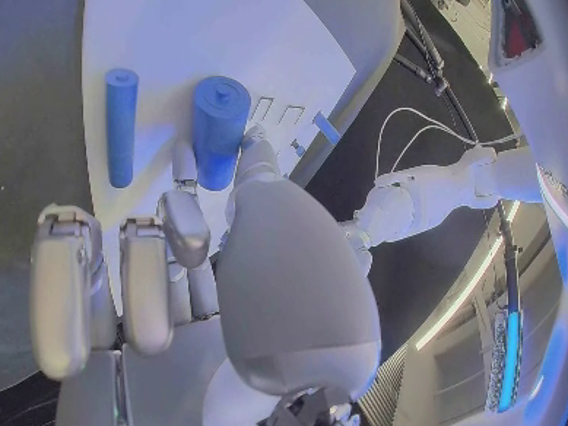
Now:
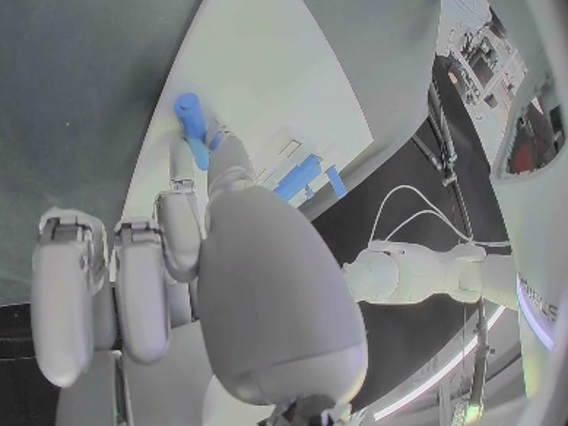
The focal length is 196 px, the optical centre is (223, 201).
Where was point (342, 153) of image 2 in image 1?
[326, 96]
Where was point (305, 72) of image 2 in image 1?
[253, 12]
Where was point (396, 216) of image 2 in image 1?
[397, 143]
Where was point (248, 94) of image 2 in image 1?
[189, 63]
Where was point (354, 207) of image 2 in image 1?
[352, 148]
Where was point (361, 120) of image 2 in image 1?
[337, 52]
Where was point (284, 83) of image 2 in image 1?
[230, 35]
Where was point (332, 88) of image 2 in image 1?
[293, 22]
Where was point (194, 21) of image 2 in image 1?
[87, 7]
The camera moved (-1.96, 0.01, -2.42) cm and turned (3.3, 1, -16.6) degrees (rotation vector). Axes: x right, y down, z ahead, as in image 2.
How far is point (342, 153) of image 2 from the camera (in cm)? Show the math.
Match in image 1: (326, 96)
Lens distortion: too large to triangulate
Depth ≈ 28.3 cm
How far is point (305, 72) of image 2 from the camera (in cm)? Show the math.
Match in image 1: (253, 12)
Lens distortion: too large to triangulate
Depth ≈ 12.4 cm
